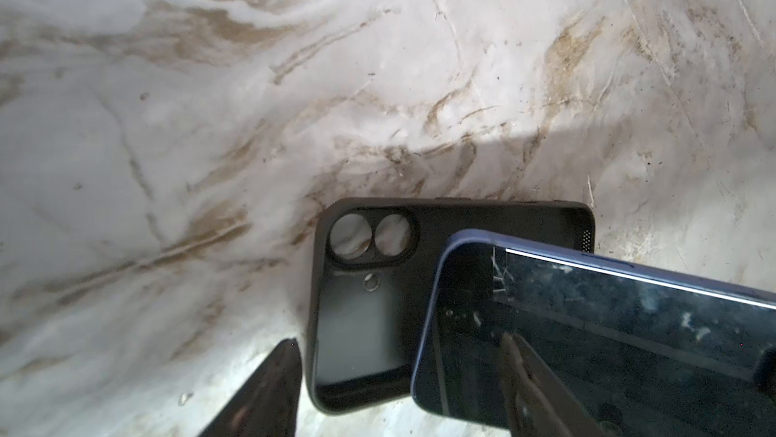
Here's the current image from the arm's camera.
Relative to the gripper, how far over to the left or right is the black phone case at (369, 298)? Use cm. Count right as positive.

-1.2

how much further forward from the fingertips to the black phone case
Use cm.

3.4

